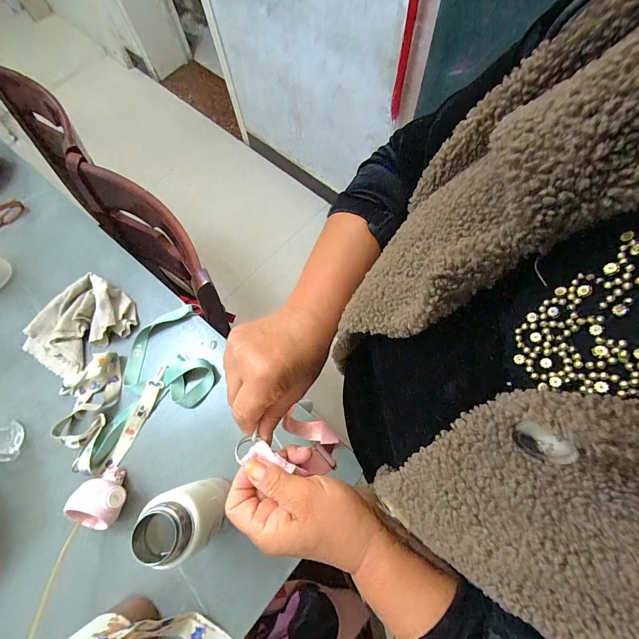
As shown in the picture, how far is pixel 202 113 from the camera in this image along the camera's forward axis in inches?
66.67

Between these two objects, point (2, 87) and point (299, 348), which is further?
point (2, 87)

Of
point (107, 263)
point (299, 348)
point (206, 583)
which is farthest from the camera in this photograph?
point (107, 263)

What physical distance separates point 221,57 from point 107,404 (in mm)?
1371

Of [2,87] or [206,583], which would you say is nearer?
[206,583]

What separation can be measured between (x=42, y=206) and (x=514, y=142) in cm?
91.2

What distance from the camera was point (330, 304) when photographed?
1.002ft

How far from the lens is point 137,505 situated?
526 mm

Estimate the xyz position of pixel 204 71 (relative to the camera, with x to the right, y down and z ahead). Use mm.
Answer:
(-636, -1372, 1817)

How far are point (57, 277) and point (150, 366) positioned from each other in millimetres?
306

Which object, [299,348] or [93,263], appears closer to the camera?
[299,348]

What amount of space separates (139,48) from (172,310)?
1634 mm

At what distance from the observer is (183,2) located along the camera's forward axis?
166.7 cm

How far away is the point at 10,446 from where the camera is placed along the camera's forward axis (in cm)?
54.4

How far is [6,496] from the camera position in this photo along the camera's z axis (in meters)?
0.540

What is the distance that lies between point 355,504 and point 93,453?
497 mm

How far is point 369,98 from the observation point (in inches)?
42.66

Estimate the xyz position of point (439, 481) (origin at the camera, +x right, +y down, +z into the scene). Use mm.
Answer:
(68, 92, 185)

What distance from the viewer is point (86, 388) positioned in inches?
22.87

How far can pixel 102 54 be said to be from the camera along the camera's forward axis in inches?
70.86

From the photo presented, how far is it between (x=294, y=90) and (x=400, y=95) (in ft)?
1.428

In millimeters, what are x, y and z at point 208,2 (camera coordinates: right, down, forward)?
(-346, -987, 1019)

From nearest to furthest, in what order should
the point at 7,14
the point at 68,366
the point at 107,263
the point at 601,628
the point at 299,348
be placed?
the point at 601,628 → the point at 299,348 → the point at 68,366 → the point at 107,263 → the point at 7,14
